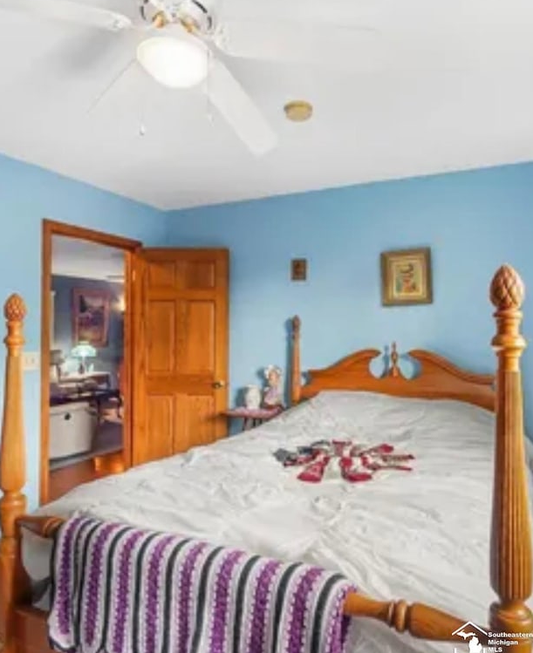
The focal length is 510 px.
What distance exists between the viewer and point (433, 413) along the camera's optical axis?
9.79 feet

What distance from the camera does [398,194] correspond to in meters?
3.55

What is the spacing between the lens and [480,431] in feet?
9.17

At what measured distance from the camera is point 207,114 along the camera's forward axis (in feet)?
8.27

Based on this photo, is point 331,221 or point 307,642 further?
point 331,221

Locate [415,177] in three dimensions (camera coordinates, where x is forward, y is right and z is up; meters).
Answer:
(3.49, 1.03, 1.03)

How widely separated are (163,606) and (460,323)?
268 centimetres

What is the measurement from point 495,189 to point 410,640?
2961 mm

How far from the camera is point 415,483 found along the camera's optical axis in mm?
1929

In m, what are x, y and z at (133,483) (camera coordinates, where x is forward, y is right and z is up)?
(1.85, -0.49, -0.57)

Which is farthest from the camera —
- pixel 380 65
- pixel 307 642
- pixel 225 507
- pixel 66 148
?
pixel 66 148

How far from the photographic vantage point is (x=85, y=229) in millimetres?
3619

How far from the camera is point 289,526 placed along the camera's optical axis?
149 cm

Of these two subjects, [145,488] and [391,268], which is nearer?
[145,488]

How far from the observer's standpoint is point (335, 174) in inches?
137

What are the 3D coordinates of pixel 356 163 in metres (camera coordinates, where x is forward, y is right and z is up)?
(3.24, 0.57, 1.04)

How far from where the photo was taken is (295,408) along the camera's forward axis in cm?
340

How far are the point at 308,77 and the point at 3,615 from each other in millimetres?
2266

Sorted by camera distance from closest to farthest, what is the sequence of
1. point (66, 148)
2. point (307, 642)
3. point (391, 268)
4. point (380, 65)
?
point (307, 642)
point (380, 65)
point (66, 148)
point (391, 268)

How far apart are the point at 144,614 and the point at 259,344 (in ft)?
9.12

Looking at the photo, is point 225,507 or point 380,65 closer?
point 225,507

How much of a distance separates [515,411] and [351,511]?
0.80 m

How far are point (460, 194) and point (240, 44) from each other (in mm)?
2229
